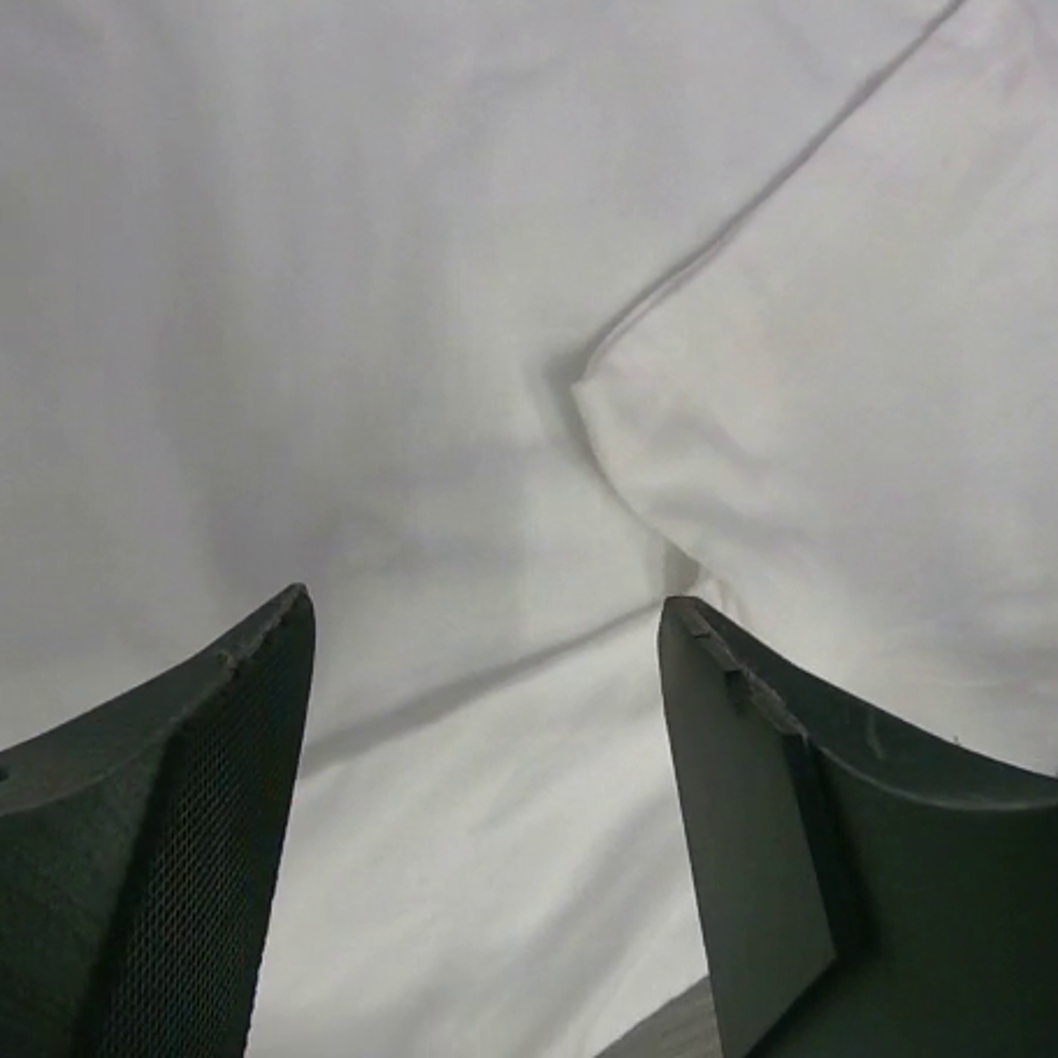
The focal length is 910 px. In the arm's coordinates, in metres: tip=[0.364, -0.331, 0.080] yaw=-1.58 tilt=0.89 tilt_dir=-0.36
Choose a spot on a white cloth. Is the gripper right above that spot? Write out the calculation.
White cloth: pixel (200, 270)
Spot straight below the gripper: (390, 573)
Error right in the picture ≈ -0.040 m
Error up in the picture ≈ 0.064 m
Picture right, in the arm's axes = (cos(yaw), sin(yaw)) = (cos(-1.58), sin(-1.58)) = (-0.009, -1.000)
Picture up, in the arm's axes = (-sin(yaw), cos(yaw)) = (1.000, -0.009)
Move = error right * picture right + error up * picture up = -0.040 * (-0.009, -1.000) + 0.064 * (1.000, -0.009) = (0.064, 0.039) m
Goal = tip + move = (0.364, -0.331) + (0.064, 0.039) = (0.428, -0.292) m
Distance to move = sqrt(0.064^2 + 0.039^2) = 0.075 m
Lined up (within 0.02 m)? 0.075 >= 0.02, so no
